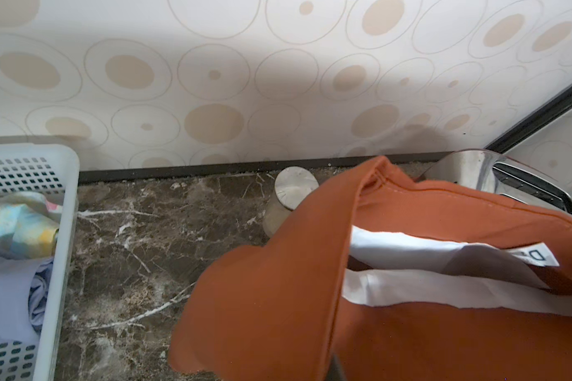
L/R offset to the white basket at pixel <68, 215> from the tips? Left: 11.6 in
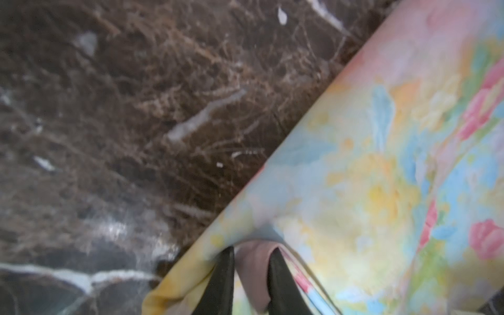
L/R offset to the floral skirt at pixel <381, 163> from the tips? Right: 2.9 in
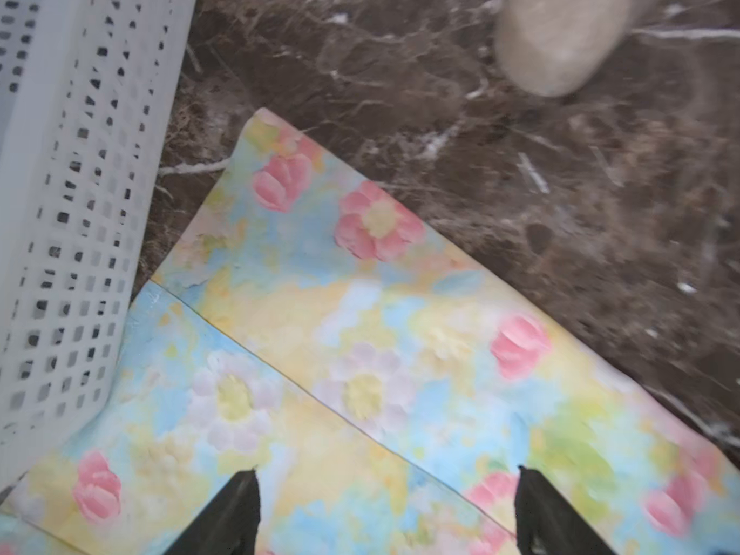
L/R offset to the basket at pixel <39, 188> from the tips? Left: 5.0 in
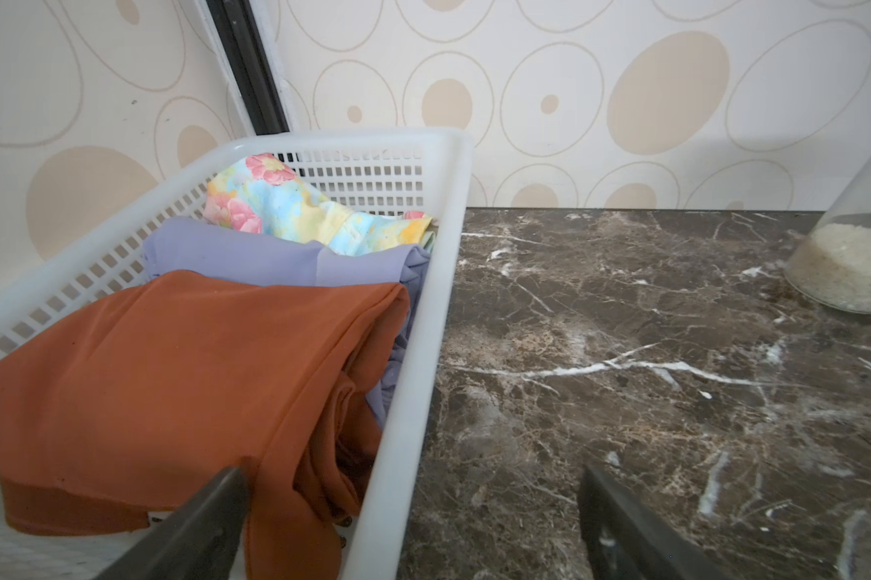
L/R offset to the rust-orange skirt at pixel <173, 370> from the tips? Left: 3.9 in
